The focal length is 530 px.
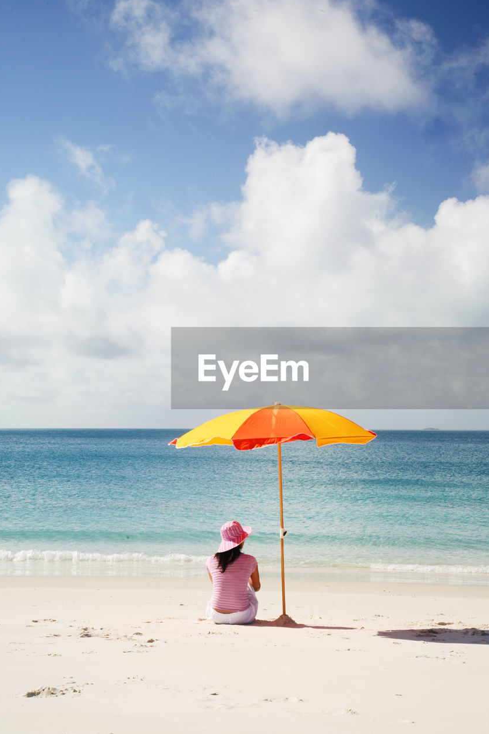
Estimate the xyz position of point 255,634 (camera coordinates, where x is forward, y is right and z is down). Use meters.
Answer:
(6.18, 0.13, 3.15)

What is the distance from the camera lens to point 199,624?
22.3 feet

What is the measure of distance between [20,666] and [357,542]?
43.9ft

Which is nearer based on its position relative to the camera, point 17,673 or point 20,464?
point 17,673

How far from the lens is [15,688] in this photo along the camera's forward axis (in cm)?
408

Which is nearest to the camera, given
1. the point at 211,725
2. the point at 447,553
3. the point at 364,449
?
the point at 211,725

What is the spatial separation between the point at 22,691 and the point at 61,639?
7.18ft

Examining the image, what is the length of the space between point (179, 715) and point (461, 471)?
42810 millimetres

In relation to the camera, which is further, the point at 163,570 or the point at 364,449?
the point at 364,449

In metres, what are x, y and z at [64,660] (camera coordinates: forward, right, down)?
(5.01, -1.71, 2.79)

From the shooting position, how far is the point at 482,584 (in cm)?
1172

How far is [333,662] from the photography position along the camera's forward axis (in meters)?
5.06

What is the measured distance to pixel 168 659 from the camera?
5.05m

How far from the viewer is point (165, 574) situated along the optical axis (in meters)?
12.3

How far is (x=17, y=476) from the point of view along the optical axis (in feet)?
125

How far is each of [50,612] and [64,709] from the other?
16.0 ft

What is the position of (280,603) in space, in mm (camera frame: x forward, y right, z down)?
(9048, 624, 4079)

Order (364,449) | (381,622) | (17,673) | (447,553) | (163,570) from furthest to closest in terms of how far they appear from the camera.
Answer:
(364,449) → (447,553) → (163,570) → (381,622) → (17,673)

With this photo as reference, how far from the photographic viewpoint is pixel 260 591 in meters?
10.4

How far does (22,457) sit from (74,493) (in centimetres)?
3534

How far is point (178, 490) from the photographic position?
29.5 meters

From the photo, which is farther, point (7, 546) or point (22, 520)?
point (22, 520)

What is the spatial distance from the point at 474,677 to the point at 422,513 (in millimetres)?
18333
